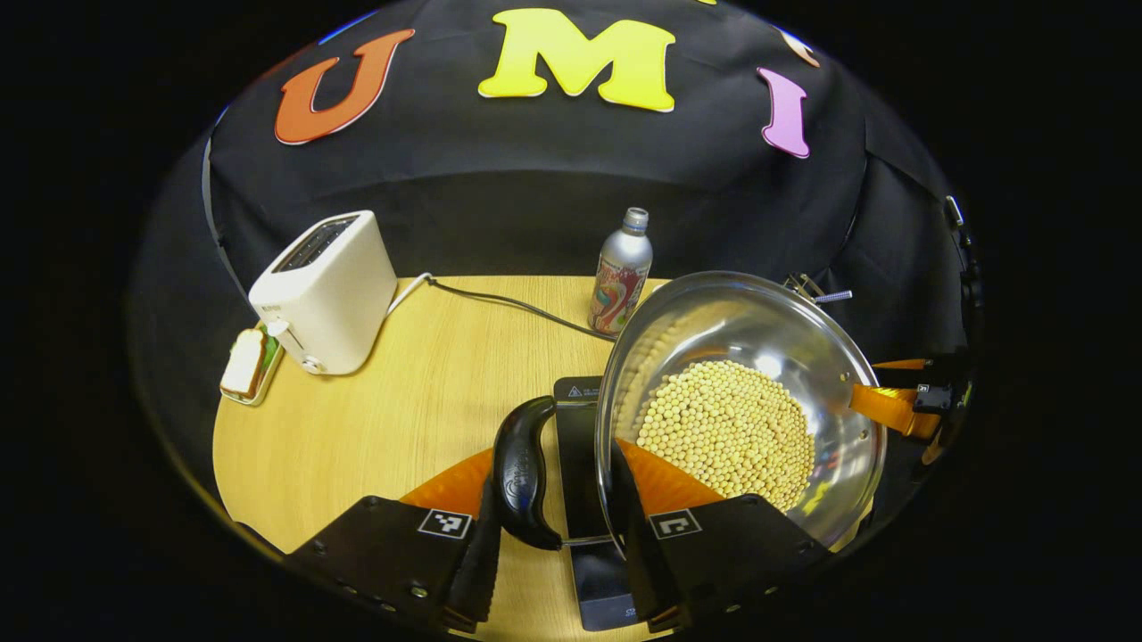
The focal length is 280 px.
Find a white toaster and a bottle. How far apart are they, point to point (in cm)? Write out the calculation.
White toaster: at (326, 275), depth ~ 21.2 cm
Bottle: at (624, 257), depth ~ 30.2 cm
Difference in the image plane ~ 31.4 cm
Depth difference = 30.2 - 21.2 = 9.0 cm
Distance = sqrt(difference in the image plane**2 + depth difference**2) = sqrt(31.4**2 + 9.0**2) = 32.7 cm
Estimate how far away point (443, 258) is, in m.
0.559
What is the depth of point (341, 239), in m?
0.243
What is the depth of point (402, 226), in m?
0.482
